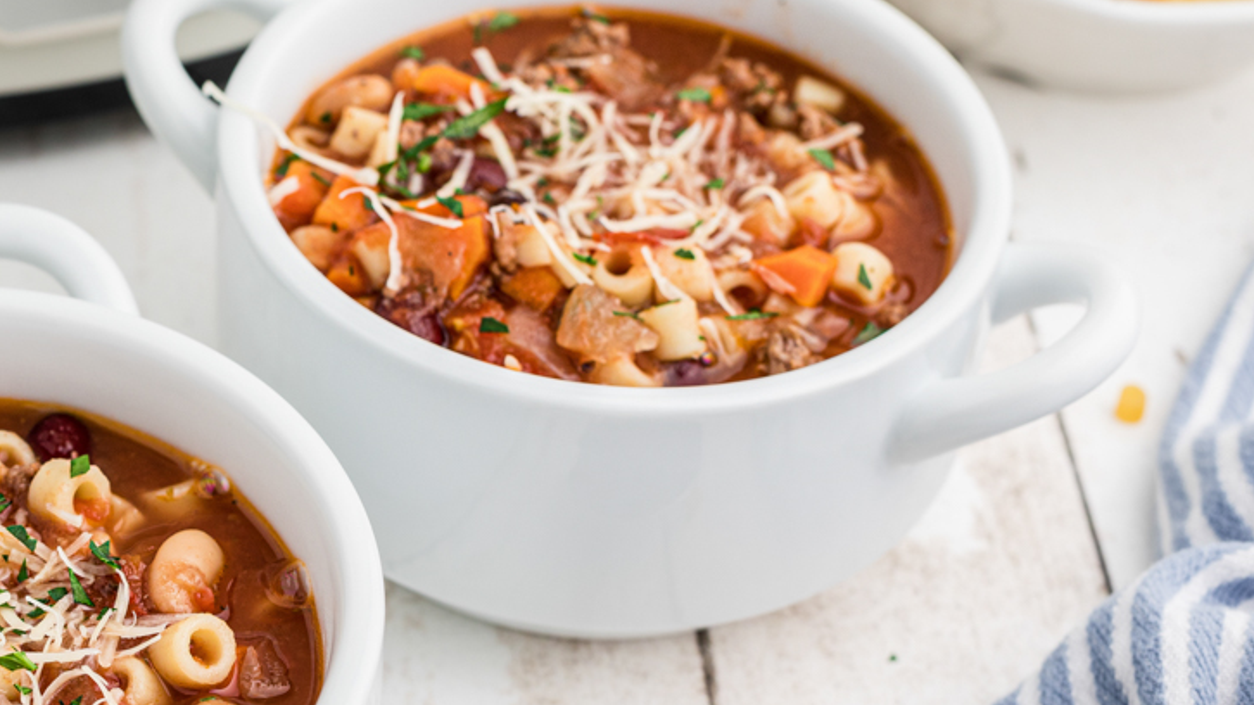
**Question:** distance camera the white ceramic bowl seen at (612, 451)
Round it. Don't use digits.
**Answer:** Eighteen inches

